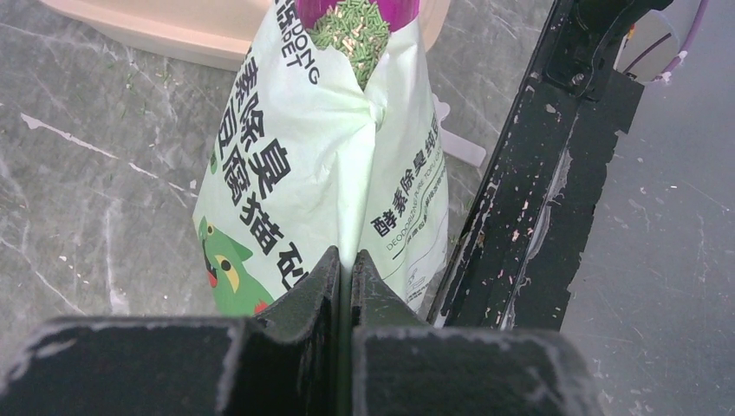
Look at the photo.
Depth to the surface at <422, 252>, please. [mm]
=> 218 mm.
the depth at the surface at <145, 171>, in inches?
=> About 13.9 in.
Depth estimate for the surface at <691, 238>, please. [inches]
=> Depth: 15.3 in.
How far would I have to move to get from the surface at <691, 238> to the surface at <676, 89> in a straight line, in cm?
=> approx 17.0 cm
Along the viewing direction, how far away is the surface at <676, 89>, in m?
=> I'd say 0.421 m.
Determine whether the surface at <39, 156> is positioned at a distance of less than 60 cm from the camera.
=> Yes
